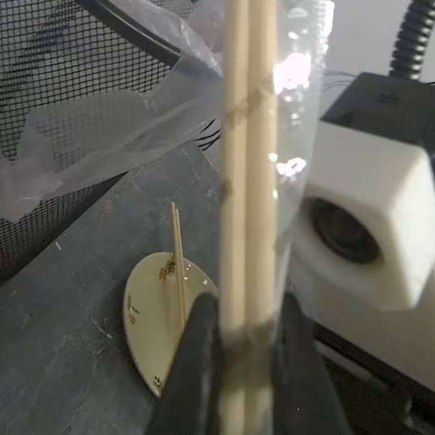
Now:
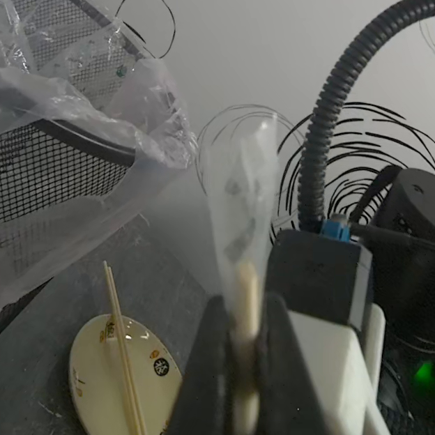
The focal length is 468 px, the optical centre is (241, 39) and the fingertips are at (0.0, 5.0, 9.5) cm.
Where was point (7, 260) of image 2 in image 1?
[50, 150]
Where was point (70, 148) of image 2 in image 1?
[112, 33]
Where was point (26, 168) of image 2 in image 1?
[69, 51]
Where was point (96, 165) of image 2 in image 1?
[139, 58]
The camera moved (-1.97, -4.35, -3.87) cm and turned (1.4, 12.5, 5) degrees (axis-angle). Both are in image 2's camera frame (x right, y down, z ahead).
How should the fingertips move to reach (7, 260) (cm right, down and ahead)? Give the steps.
Same point in image 1: (50, 150)
Lens distortion: small
Corrected for the turn = (50, 150) rotated by (-1.4, -12.5, -5) degrees = (-72, 200)
Disparity in x = -72 - 7 = -79 px
Pixels from centre = -72 - 241 = -313 px
Depth = (focal length * move right - pixels from centre * move ahead) / disparity = (468 * (-1.97) - (-313) * (-3.87)) / (-79) = (-921.96 - 1211.31) / (-79) = -2133.27 / (-79) = 27.0 cm
Right of the camera ~ -13.5 cm
Down from the camera ~ 11.9 cm
Offset = (right, down, depth) - fingertips = (-13.5, 11.9, 27.0) - (0.0, 5.0, 9.5) = (-13.5, 6.9, 17.5) cm
If I closed now, would that point be between the fingertips? no
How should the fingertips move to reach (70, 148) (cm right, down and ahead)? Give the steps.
Same point in image 1: (112, 33)
Lens distortion: small, but non-square pixels can throw off triangulation
Estimated depth ~ 24.3 cm
Right of the camera ~ -8.9 cm
Down from the camera ~ 5.3 cm
Offset = (right, down, depth) - fingertips = (-8.9, 5.3, 24.3) - (0.0, 5.0, 9.5) = (-8.9, 0.3, 14.8) cm
If I closed now, would that point be between the fingertips? no
